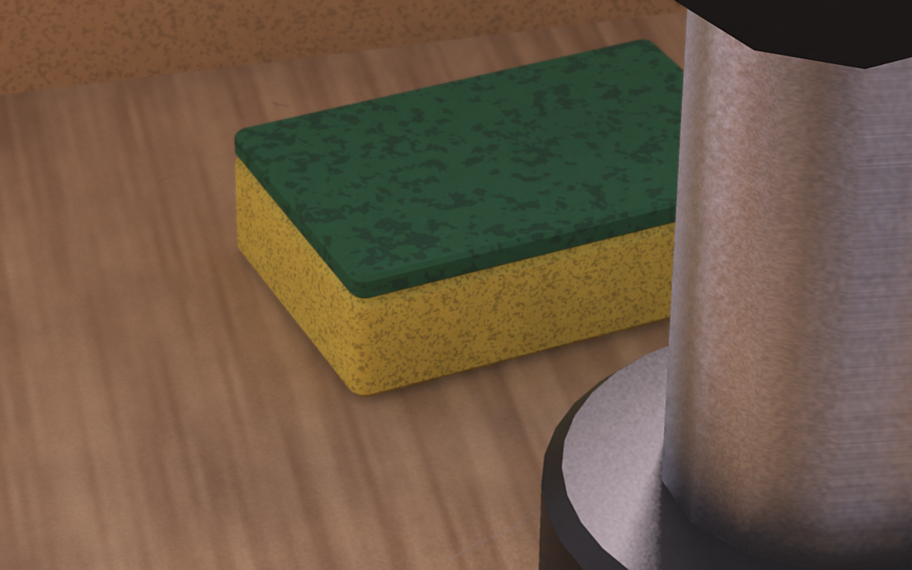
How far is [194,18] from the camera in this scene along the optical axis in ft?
2.845

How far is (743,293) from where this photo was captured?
618 millimetres

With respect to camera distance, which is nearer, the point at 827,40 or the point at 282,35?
the point at 827,40

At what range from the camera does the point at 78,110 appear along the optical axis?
858mm

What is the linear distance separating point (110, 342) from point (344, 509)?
0.275ft

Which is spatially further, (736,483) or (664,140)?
(664,140)

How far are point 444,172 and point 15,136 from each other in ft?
0.438

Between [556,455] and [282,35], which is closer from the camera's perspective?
[556,455]

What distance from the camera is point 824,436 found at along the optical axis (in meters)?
0.626

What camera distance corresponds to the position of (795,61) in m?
0.587

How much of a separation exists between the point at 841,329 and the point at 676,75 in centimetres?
20.6

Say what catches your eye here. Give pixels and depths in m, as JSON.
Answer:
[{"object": "sponge", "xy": [470, 214], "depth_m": 0.754}]

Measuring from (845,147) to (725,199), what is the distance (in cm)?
2.9

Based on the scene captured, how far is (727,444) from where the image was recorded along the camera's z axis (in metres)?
0.638

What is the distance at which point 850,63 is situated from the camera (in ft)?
1.859

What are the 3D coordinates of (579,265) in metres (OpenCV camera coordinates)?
(0.028, -0.004, 0.756)

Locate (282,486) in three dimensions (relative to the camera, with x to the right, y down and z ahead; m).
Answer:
(-0.037, 0.043, 0.722)

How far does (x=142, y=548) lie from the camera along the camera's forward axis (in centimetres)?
70.3
